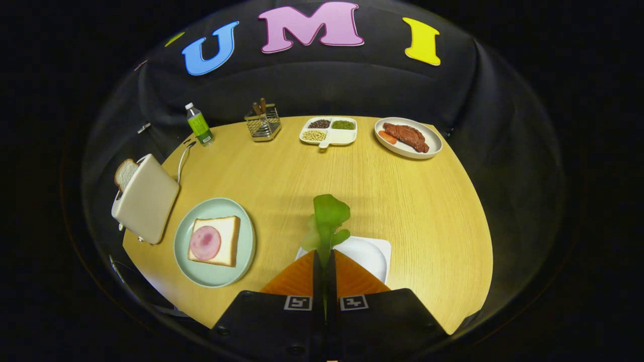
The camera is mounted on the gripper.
Depth reading at the bread at column 224, row 240? It's about 0.228 m away.
Does the green plate at column 201, row 274 or point column 271, row 126 sit farther from the camera? I'd go with point column 271, row 126.
depth from camera for the white tray at column 370, row 254 Looks like 0.216 m.
Farther one, point column 367, row 150 or point column 389, row 285? Farther: point column 367, row 150
Point column 344, row 227 is how far from the camera? 0.263 m, roughly.
